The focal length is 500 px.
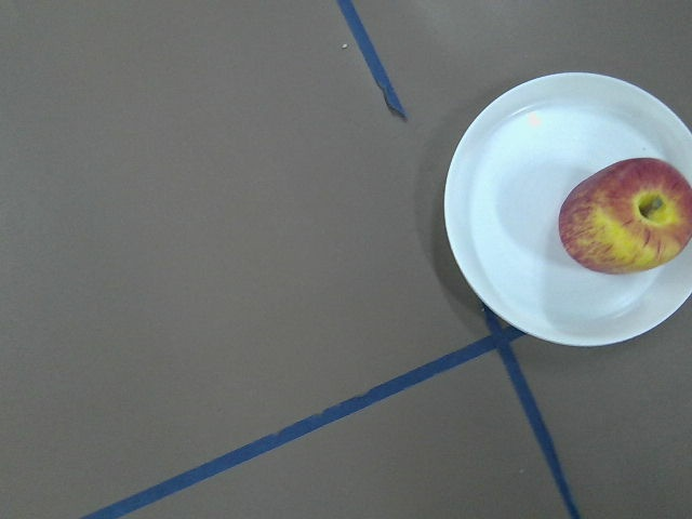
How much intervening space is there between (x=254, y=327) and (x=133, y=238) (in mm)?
103

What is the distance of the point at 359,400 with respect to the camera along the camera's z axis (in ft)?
1.09

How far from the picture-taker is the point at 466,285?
13.42 inches

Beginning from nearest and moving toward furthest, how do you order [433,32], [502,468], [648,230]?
[648,230]
[502,468]
[433,32]

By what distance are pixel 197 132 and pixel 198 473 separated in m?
0.23

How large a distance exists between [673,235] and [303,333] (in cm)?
23.2

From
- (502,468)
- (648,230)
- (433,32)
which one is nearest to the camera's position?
(648,230)

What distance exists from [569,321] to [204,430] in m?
0.25

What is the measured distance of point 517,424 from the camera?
1.091ft

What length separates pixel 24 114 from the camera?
13.77 inches

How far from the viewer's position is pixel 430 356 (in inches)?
13.24

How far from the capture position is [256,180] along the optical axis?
347 millimetres

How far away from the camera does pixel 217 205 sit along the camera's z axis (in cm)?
34.5

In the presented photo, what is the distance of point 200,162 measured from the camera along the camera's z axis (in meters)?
0.35

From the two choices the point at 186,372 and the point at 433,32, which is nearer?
the point at 186,372

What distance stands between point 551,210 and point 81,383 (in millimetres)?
336

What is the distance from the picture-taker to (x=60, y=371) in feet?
1.09

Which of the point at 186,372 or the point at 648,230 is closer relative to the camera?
the point at 648,230

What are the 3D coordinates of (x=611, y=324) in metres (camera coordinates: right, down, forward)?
(0.174, 0.041, 0.330)

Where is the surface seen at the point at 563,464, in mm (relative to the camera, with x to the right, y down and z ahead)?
(143, 133, 331)

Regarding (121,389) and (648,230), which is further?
(121,389)

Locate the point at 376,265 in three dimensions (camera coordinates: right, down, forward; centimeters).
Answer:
(2.1, 0.2, 34.2)

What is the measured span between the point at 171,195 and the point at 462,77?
0.22 metres
